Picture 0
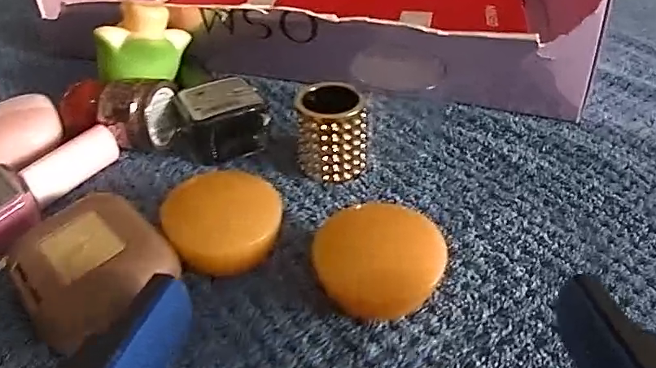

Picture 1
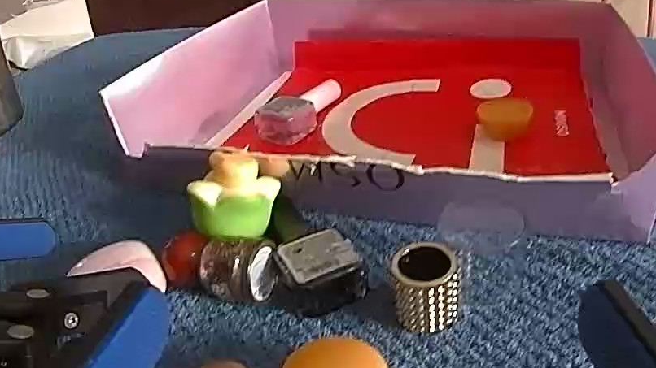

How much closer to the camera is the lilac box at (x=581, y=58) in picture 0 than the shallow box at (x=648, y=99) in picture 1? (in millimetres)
39
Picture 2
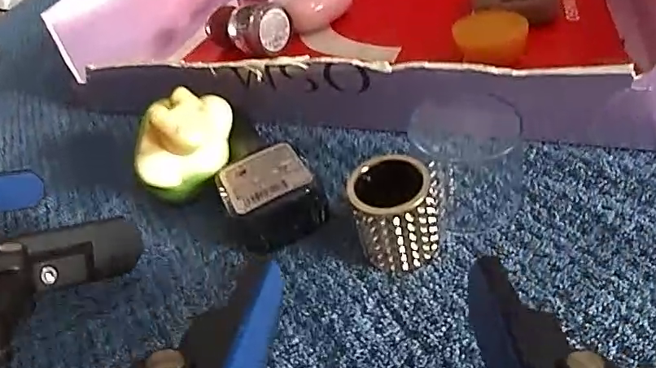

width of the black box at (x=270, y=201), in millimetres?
32
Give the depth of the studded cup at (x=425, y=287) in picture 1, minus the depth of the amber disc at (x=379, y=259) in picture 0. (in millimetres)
47
